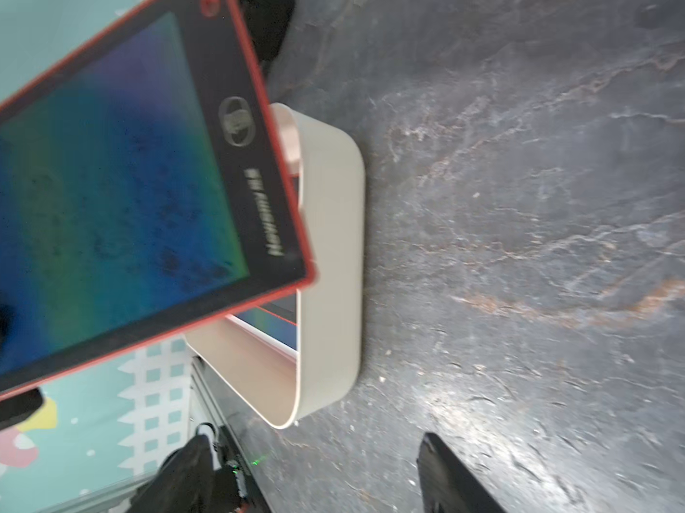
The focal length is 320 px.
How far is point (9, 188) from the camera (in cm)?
17.8
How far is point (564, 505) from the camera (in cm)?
17.6
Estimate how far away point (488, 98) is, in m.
0.20
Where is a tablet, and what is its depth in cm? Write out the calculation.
Position in the image: (111, 216)
Edge pixels: (56, 65), (158, 338)
Apparent span = sqrt((158 - 56)**2 + (338 - 65)**2) = 291 px
Actual span ~ 14.0 cm
Depth = focal length * actual span / apparent span = 320 * 14.0 / 291 = 15.4 cm
